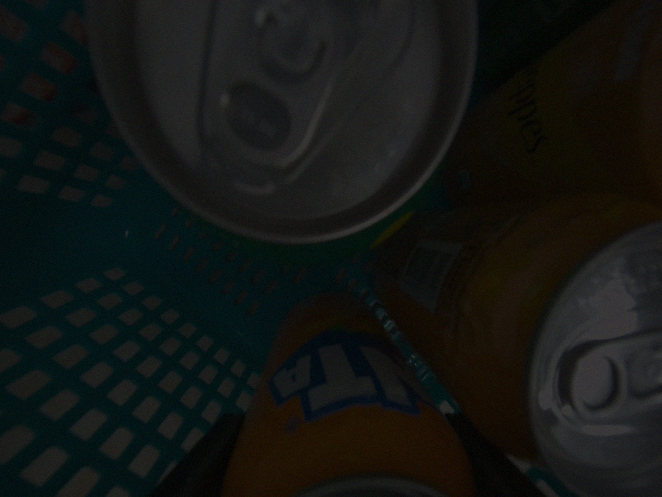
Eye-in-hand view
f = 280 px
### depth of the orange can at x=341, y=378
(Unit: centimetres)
About 7.0 cm

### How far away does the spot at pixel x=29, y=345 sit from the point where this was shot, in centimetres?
About 9.2 cm

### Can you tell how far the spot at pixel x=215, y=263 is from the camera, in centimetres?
About 15.2 cm

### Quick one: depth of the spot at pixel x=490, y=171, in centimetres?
About 11.4 cm

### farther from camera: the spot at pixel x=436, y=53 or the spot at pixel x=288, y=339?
The spot at pixel x=288, y=339

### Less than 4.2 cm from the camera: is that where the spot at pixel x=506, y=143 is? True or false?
False

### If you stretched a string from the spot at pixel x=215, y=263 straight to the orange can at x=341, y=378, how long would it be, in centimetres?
About 10.7 cm

